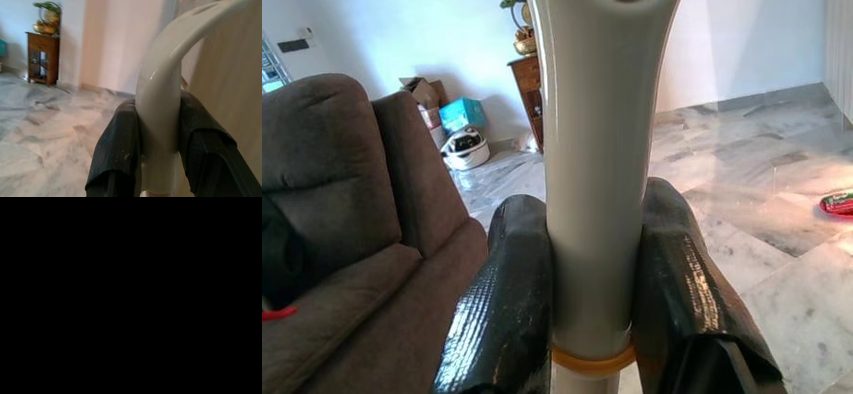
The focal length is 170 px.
Tell me the distance from the viewpoint to the long-handled dustpan seen at (165, 103).
(A) 6.7 cm
(B) 4.0 cm
(C) 11.1 cm
=> A
Distance between pixel (33, 156) and the long-handled dustpan seen at (165, 103) please
(A) 196.1 cm
(B) 81.2 cm
(C) 52.2 cm
(D) 126.2 cm
=> D
How far back from the lens is pixel (168, 150)?
(A) 8.0 cm
(B) 3.1 cm
(C) 5.0 cm
=> A
depth of pixel (162, 171)
(A) 8.6 cm
(B) 3.9 cm
(C) 0.8 cm
(D) 1.8 cm
=> A
